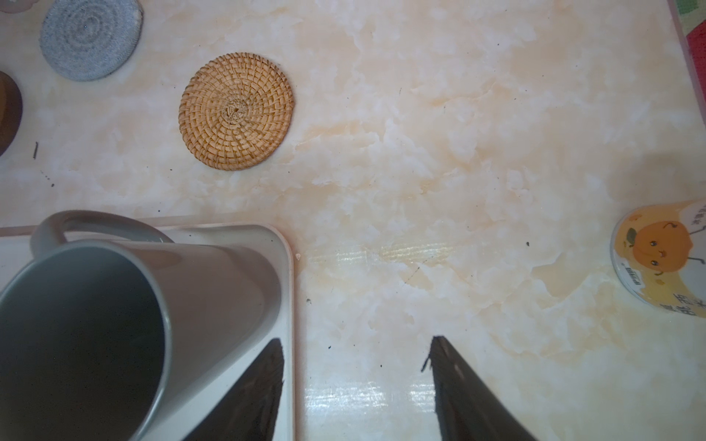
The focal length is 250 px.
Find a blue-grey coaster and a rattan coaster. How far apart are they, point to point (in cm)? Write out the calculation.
Blue-grey coaster: at (89, 37), depth ≈ 24.8 cm
Rattan coaster: at (236, 107), depth ≈ 22.8 cm
Difference across the image ≈ 17.3 cm
Depth difference = 24.8 − 22.8 = 2.0 cm
Total distance = √(difference across the image² + depth difference²) = √(17.3² + 2.0²) = 17.4 cm
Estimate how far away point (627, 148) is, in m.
0.206
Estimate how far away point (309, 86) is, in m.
0.232
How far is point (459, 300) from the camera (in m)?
0.197
